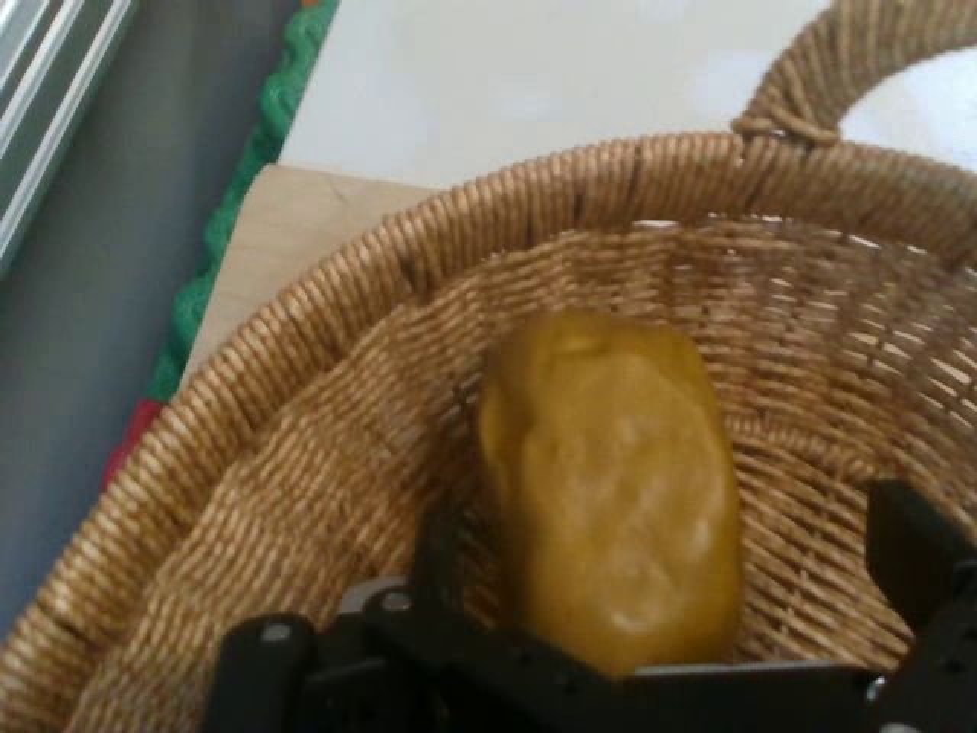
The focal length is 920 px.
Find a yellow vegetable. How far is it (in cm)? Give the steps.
Location: (608, 458)
Opposite edges: (498, 507), (733, 474)
Apparent size = √((733 - 498)² + (507 - 474)²) = 237 px
True size ≈ 4.9 cm
Distance from the camera = focal length × true size / apparent size = 920 × 4.9 / 237 = 19.0 cm
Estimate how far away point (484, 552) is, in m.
0.233
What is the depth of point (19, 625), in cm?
16.8
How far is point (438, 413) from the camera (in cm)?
23.8
